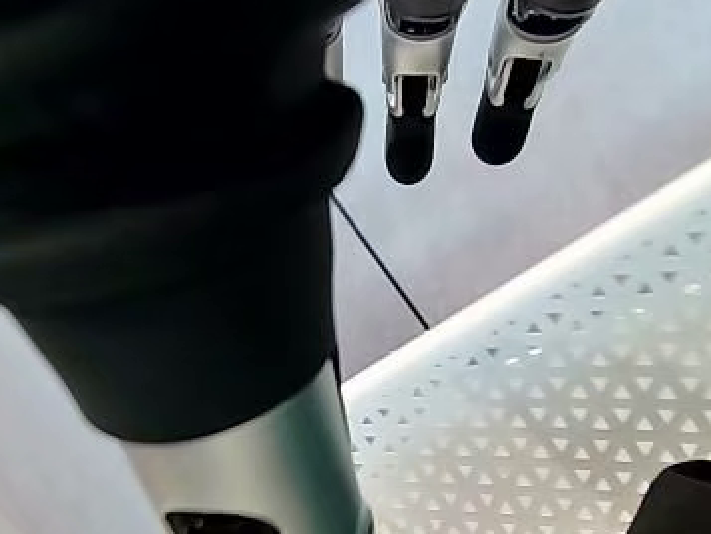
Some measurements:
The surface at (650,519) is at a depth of 216 millimetres.
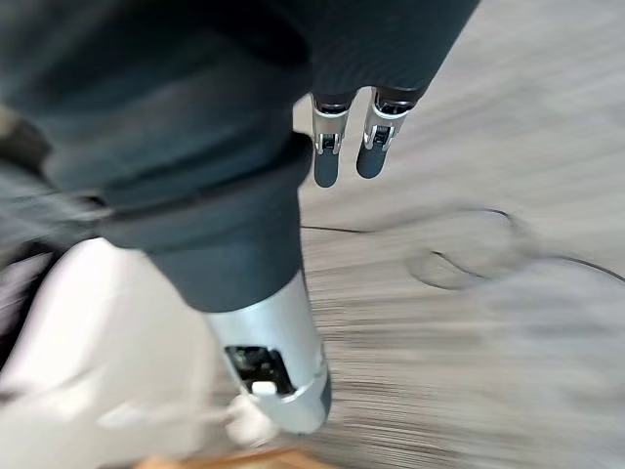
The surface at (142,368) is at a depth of 760 millimetres.
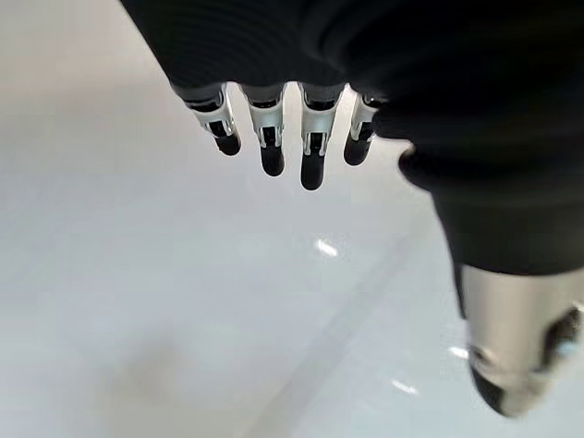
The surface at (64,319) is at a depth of 513 millimetres.
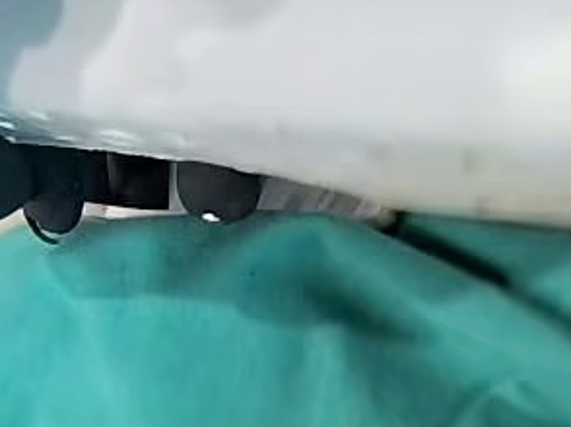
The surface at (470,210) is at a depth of 84 millimetres.
